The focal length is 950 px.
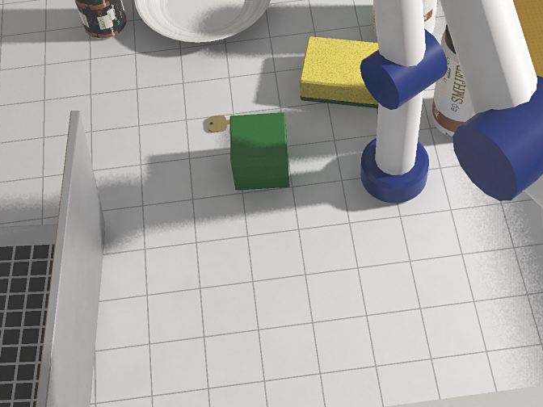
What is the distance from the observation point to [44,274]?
980mm

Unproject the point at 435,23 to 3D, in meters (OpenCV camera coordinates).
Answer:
(0.199, -0.217, 1.145)

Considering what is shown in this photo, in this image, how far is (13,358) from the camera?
931 millimetres

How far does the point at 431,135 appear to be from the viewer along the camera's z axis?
1.059 metres

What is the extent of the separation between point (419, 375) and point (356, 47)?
0.388 metres

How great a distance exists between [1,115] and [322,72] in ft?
1.229

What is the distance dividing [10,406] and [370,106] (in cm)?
50.1

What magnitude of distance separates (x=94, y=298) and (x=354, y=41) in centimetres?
41.6

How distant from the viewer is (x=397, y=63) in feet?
2.778

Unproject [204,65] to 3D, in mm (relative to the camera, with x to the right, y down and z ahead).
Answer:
(-80, -164, 1132)

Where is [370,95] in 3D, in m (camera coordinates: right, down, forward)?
(0.111, -0.121, 1.064)

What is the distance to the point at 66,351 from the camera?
2.577 feet

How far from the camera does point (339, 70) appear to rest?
1.069m

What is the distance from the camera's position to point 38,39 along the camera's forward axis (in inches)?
46.00

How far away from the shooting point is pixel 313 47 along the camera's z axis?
109.0 centimetres

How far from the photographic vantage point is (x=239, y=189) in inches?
40.62

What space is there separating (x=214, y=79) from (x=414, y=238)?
31.0 cm
